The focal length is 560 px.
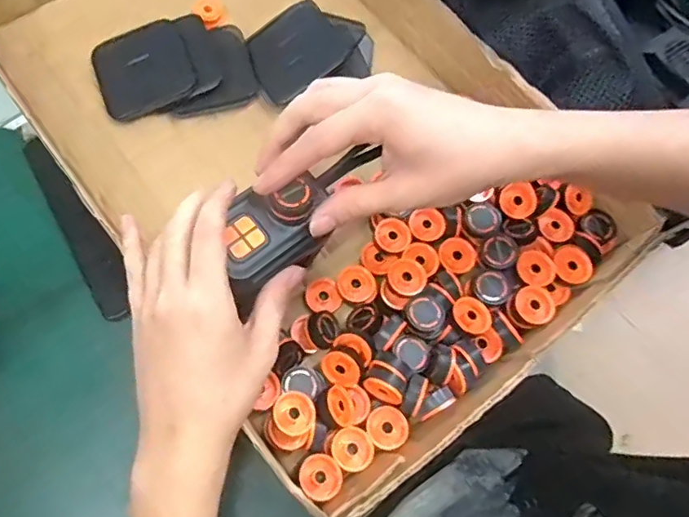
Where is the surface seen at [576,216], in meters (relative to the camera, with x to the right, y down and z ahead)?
(0.166, -0.031, 0.432)

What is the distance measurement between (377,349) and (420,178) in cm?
12.8

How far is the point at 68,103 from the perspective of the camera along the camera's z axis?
1.348 ft

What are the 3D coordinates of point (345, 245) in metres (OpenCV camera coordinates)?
(-0.001, -0.010, 0.420)

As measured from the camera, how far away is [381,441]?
0.359 m

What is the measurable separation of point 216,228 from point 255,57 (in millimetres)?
215

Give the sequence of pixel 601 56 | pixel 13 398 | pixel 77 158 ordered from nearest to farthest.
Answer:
pixel 13 398, pixel 77 158, pixel 601 56

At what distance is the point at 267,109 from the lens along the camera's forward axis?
1.450 ft

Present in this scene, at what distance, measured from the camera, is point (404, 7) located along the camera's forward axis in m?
0.475

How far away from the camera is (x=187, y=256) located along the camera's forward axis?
11.41 inches

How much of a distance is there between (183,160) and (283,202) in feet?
0.478

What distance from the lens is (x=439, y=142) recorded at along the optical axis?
28.8 centimetres

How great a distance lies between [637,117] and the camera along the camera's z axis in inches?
12.74

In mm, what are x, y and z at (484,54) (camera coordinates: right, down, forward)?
(105, -158, 442)

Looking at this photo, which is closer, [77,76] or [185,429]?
[185,429]

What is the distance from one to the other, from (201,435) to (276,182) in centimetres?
13.8

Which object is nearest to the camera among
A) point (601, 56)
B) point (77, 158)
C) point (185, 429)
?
point (185, 429)

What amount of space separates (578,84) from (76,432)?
17.93 inches

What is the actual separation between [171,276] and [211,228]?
3.3cm

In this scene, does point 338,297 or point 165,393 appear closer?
point 165,393

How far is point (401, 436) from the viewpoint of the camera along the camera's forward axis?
36.1cm

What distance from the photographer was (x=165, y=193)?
0.404m

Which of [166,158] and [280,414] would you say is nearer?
[280,414]
